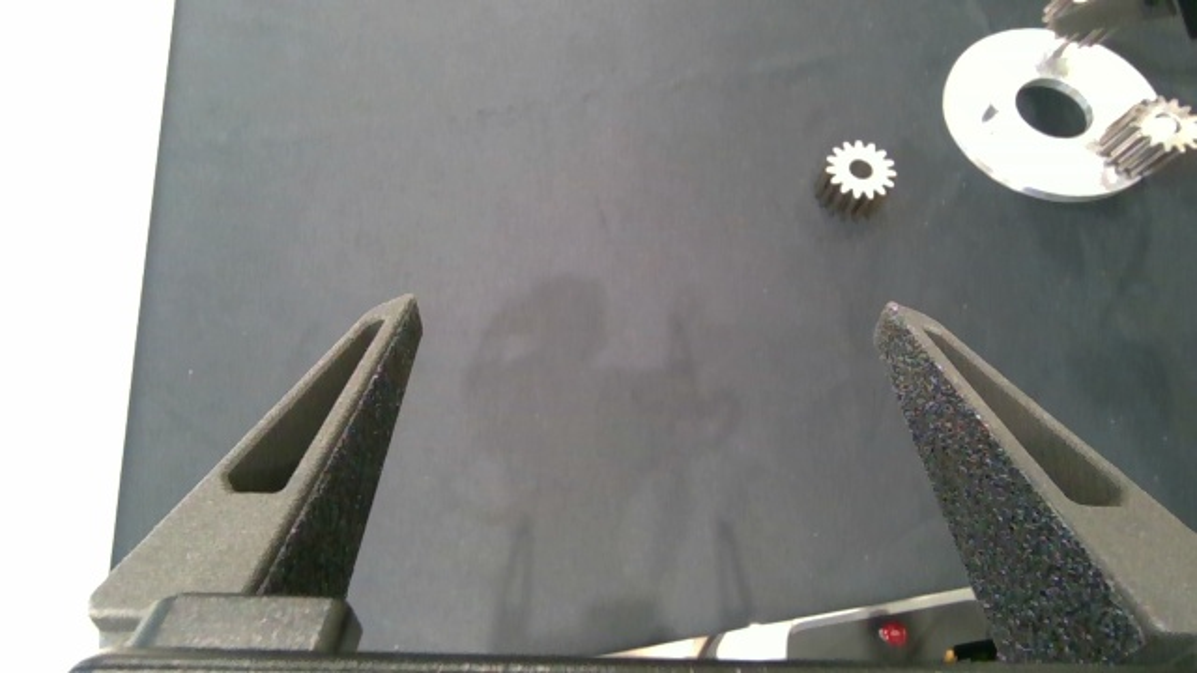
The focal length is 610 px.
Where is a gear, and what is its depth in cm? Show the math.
Position in the image: (857, 176)
Endpoints: (843, 214), (871, 145)
Span in the image = √((871 - 843)² + (214 - 145)²) = 74 px
Real span ≈ 4.5 cm
Distance from the camera = focal length × real span / span in the image = 610 × 4.5 / 74 = 37.1 cm
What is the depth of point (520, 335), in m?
0.362
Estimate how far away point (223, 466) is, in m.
0.079
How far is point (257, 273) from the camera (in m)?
0.378
